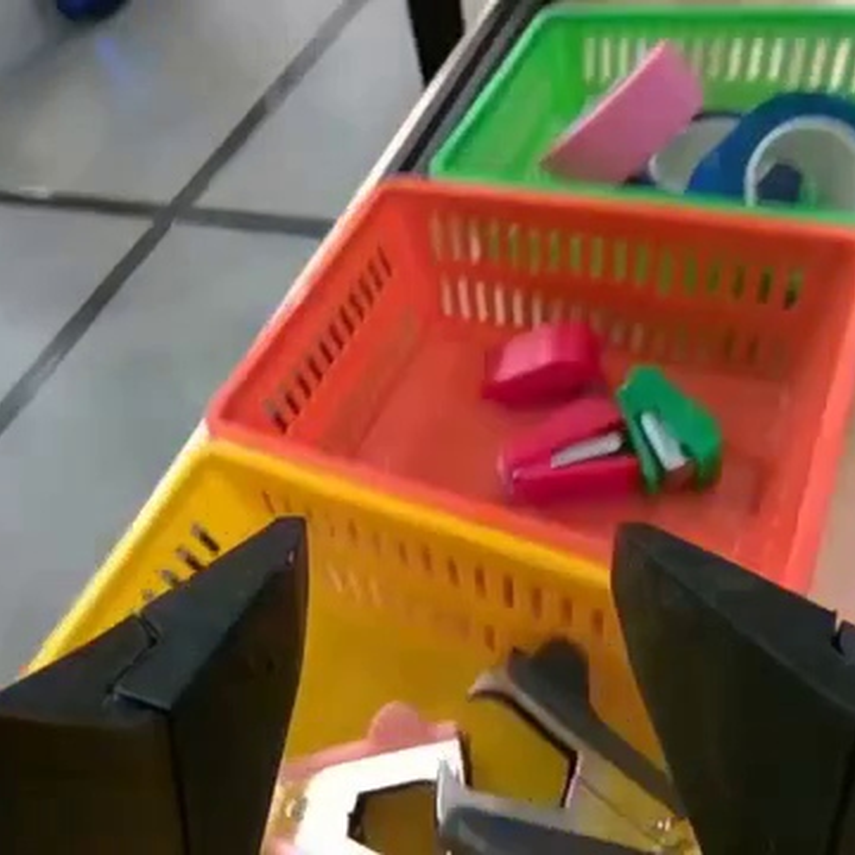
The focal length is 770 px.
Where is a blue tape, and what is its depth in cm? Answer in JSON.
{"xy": [806, 146], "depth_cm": 24.4}
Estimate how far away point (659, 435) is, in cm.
22.1
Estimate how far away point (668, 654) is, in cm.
9.2
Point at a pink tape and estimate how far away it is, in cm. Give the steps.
Location: (625, 112)
Endpoints: (601, 99), (654, 156)
Apparent span = sqrt((654 - 601)^2 + (156 - 99)^2) = 78 px
Actual span: about 2.8 cm
Depth = focal length * actual span / apparent span = 770 * 2.8 / 78 = 27.6 cm
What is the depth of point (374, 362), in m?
0.26
